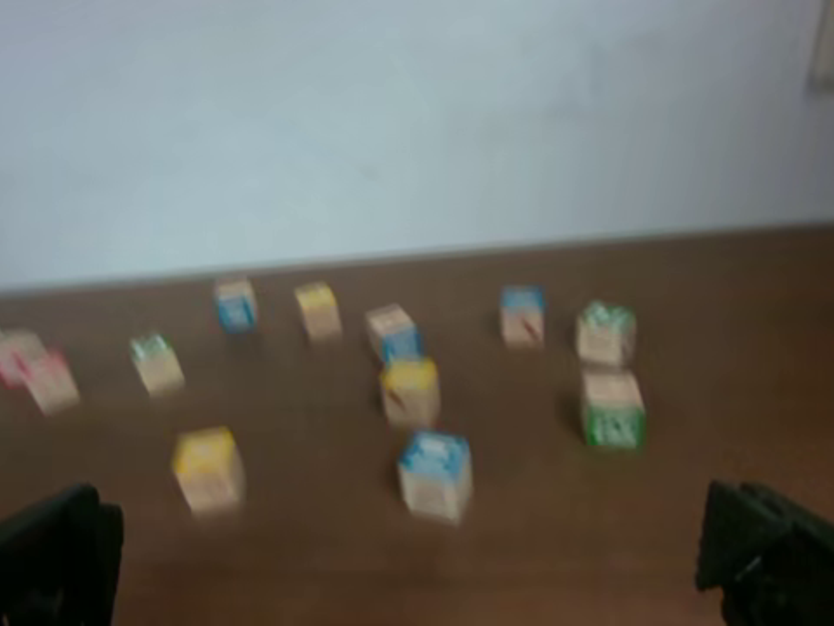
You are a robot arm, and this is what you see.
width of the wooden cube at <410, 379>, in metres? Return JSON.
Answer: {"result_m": 0.038}
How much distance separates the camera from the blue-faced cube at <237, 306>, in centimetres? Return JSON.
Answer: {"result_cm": 53.1}
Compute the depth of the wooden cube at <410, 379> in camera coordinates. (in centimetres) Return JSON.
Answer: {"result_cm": 37.9}
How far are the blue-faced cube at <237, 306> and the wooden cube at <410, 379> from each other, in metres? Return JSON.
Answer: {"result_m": 0.223}
